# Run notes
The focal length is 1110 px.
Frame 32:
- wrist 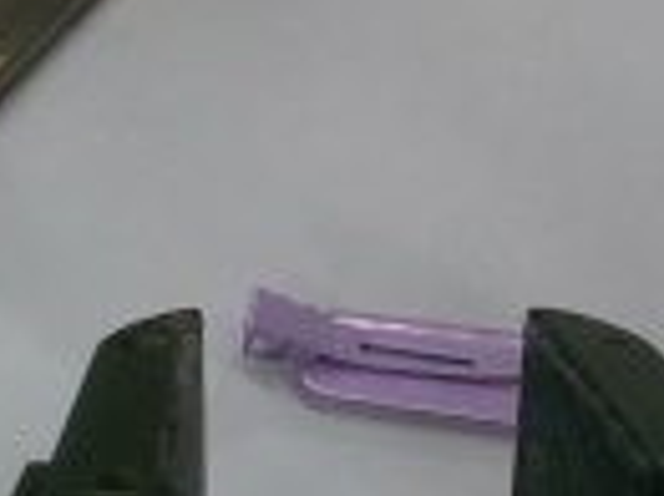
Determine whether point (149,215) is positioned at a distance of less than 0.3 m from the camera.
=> Yes.
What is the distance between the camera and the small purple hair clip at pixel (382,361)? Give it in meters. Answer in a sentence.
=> The depth is 0.171 m.
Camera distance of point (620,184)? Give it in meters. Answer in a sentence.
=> Point (620,184) sits about 0.184 m away.
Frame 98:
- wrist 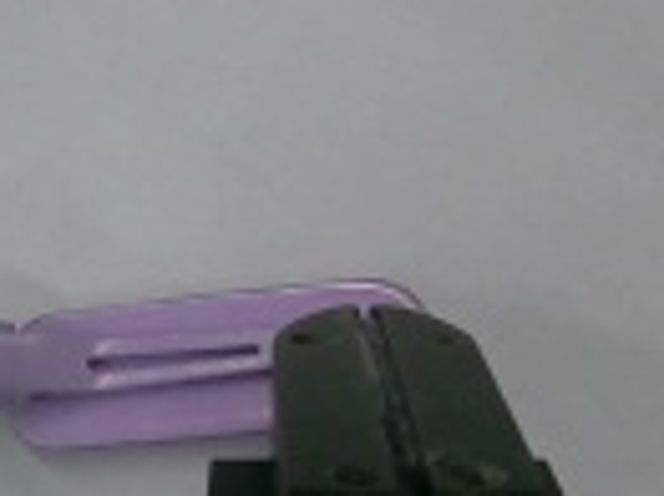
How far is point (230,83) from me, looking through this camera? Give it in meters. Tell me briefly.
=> About 0.127 m from the camera.
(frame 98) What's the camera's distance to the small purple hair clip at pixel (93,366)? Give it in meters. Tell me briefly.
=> About 0.114 m.
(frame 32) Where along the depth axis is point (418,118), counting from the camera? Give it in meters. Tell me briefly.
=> Roughly 0.195 m.
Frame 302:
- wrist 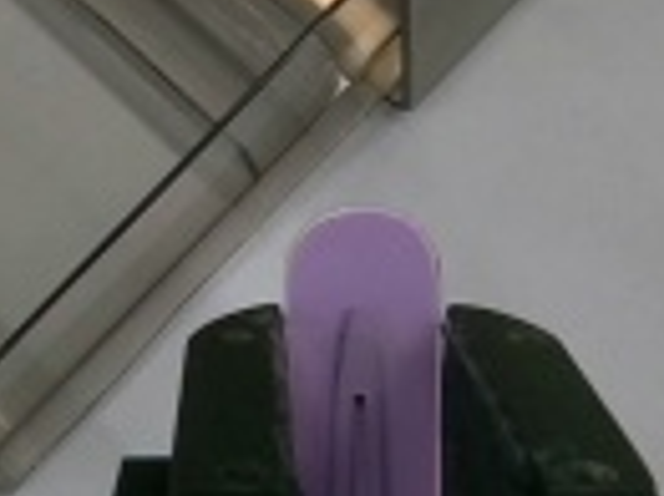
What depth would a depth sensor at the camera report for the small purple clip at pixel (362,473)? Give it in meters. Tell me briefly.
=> Roughly 0.089 m from the viewpoint.
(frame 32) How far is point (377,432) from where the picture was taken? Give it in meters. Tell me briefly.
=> Maybe 0.168 m.
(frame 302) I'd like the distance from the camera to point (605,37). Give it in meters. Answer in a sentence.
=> Point (605,37) sits about 0.184 m away.
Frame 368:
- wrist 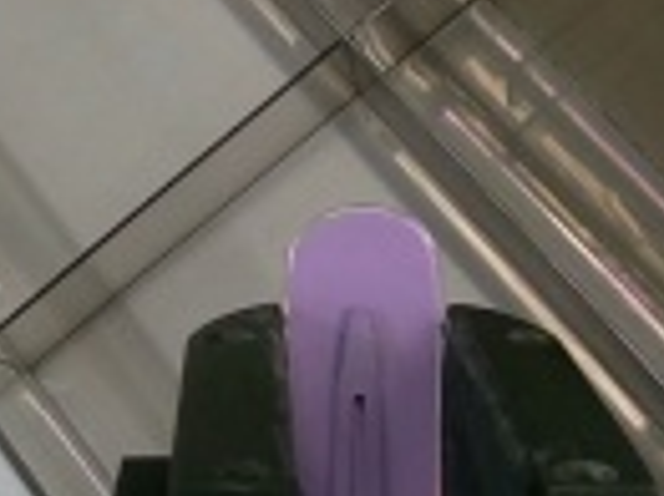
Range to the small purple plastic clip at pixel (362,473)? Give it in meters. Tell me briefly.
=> 0.090 m or so.
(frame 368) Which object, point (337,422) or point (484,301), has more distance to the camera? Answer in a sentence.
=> The more distant is point (484,301).
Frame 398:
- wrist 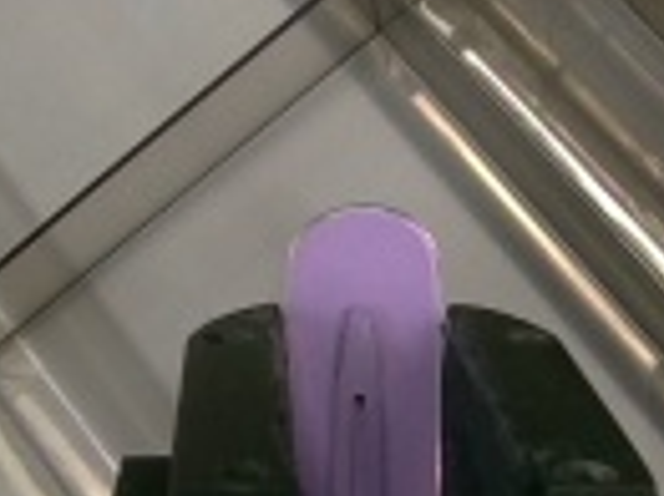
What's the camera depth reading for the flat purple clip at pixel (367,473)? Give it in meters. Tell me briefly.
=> About 0.090 m.
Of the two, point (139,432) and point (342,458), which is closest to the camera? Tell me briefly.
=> Closer: point (342,458)
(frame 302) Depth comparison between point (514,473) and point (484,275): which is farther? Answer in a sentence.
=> Point (484,275) is more distant.
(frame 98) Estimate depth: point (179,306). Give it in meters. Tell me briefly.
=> 0.116 m, roughly.
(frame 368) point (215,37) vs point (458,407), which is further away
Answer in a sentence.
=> The farther one is point (215,37).
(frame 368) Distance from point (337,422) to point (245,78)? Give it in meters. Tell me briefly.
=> Roughly 0.087 m in a straight line.
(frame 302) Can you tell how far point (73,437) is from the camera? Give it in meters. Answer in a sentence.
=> I'd estimate 0.174 m.
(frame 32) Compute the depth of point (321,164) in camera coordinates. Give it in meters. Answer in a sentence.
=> The camera is 0.192 m from point (321,164).
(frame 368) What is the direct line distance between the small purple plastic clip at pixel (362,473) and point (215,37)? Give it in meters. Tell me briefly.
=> About 0.096 m apart.
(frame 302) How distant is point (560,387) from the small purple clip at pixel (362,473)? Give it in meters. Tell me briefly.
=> Best guess: 0.017 m.
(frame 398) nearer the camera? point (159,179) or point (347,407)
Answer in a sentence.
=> It's point (347,407).
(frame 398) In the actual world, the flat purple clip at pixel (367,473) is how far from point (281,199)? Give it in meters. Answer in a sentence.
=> It's about 0.048 m.
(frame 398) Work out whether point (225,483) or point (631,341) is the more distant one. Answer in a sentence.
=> Point (631,341) lies farther out.
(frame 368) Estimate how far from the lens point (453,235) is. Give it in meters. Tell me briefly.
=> Roughly 0.157 m from the viewpoint.
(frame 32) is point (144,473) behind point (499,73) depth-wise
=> No.
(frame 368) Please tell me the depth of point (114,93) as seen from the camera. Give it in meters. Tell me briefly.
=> 0.169 m or so.
